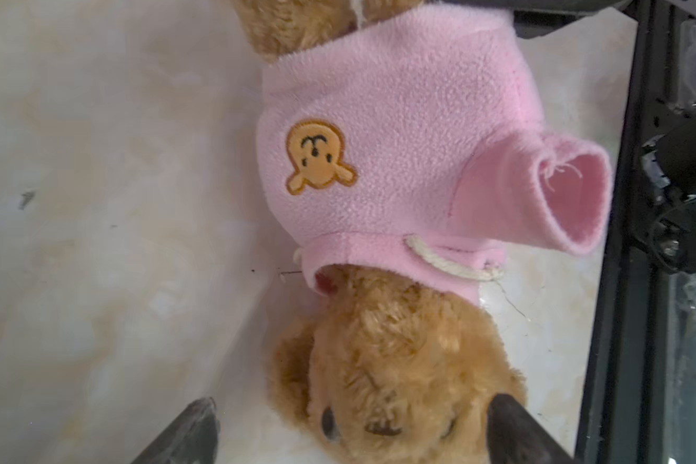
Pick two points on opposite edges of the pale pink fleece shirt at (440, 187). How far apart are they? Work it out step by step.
True size ≈ 11.8 cm
Endpoints: (380, 23), (478, 290)
Apparent size = √((478 − 380)² + (290 − 23)²) = 284 px
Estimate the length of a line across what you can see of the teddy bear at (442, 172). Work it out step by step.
True size ≈ 13.0 cm
Endpoints: (273, 212), (582, 140)
Apparent size = √((582 − 273)² + (212 − 140)²) = 317 px
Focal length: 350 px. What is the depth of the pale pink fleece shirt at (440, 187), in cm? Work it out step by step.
Distance from the camera = focal length × true size / apparent size = 350 × 11.8 / 284 = 14.5 cm
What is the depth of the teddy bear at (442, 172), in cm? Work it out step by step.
Distance from the camera = focal length × true size / apparent size = 350 × 13.0 / 317 = 14.4 cm
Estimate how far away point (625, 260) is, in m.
0.321
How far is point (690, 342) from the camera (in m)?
0.294
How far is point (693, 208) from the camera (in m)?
0.345
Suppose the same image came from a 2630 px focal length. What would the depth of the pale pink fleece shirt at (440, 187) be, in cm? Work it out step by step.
Distance from the camera = focal length × true size / apparent size = 2630 × 11.8 / 284 = 109.3 cm
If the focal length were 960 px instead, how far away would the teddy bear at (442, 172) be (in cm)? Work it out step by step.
Distance from the camera = focal length × true size / apparent size = 960 × 13.0 / 317 = 39.4 cm
